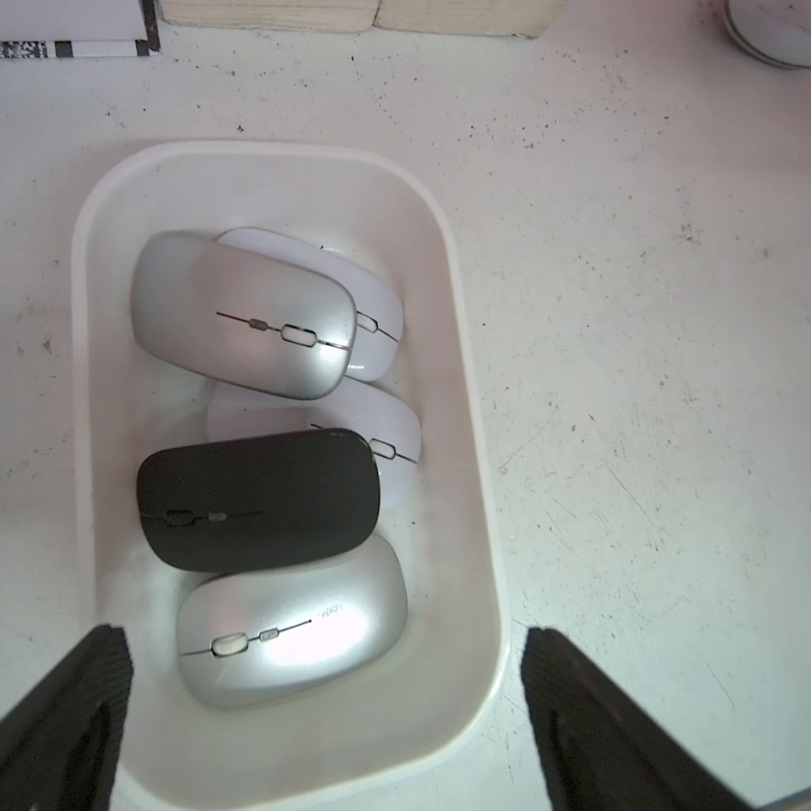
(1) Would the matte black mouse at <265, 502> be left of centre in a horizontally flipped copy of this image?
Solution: no
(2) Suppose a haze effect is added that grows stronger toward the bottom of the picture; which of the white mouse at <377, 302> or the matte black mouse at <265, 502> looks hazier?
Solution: the matte black mouse
